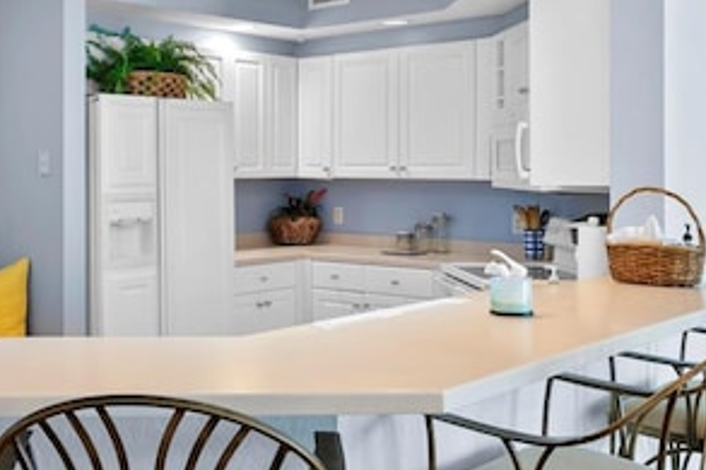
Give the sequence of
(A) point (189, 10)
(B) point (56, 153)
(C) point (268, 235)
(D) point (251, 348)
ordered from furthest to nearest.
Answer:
(C) point (268, 235)
(A) point (189, 10)
(B) point (56, 153)
(D) point (251, 348)

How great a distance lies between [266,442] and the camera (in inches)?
71.1

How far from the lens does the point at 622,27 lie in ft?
10.7

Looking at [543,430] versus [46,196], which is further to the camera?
[46,196]

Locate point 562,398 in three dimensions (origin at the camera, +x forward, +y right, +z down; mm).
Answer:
(2589, 553, 435)

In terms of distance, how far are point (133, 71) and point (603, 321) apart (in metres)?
2.91

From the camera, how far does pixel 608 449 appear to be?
280 cm

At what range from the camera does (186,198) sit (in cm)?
458

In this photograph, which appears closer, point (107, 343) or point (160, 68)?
point (107, 343)

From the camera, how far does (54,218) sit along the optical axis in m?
4.19

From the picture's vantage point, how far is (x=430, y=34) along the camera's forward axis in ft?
18.4

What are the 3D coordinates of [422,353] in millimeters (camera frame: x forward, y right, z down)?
(1927, 137, 239)

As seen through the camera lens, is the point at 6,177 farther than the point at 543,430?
Yes

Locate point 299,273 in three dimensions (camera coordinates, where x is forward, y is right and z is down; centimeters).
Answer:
(564, -34, 23)

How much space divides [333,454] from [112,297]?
9.30 feet

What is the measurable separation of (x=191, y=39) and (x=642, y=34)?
2.98 meters

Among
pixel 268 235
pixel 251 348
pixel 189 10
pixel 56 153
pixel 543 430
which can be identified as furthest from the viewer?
pixel 268 235

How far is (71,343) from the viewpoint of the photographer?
6.39 ft

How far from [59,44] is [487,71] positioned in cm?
242

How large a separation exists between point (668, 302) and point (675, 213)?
729mm

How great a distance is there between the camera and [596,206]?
494 cm

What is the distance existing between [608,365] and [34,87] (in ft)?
9.49

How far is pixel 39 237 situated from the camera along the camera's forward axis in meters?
4.27
